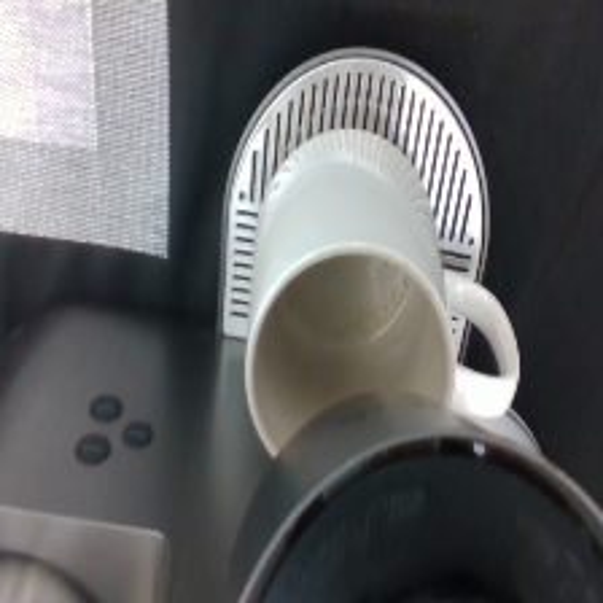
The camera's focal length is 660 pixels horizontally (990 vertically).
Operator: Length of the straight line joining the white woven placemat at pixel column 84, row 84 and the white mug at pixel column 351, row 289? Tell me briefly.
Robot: 16.8 centimetres or so.
